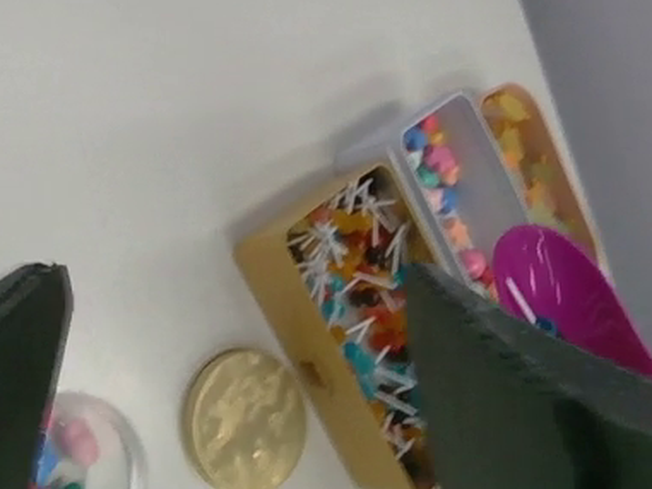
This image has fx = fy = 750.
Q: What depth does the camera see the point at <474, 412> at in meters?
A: 0.111 m
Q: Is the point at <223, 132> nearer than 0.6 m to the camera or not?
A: yes
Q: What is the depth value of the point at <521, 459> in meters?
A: 0.093 m
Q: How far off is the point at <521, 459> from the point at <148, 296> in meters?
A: 0.353 m
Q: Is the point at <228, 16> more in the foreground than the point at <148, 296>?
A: no
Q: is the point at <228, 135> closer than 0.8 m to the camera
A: yes
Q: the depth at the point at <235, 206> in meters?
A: 0.476 m
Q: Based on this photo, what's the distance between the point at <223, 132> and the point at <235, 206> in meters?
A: 0.049 m
